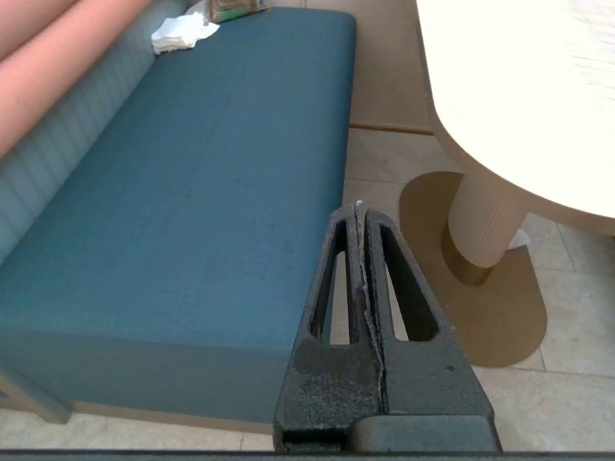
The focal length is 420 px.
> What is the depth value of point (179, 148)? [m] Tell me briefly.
The depth of point (179, 148) is 0.832 metres.
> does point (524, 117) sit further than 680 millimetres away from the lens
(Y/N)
N
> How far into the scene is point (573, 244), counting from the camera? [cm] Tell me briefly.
The camera is separated from point (573, 244) by 132.5 centimetres.
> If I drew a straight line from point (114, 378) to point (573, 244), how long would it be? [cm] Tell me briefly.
distance from point (114, 378) to point (573, 244) is roughly 135.3 centimetres
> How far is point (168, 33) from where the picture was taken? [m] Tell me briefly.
The distance between the lens and point (168, 33) is 1.133 metres.
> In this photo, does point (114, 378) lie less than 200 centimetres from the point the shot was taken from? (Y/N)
Y
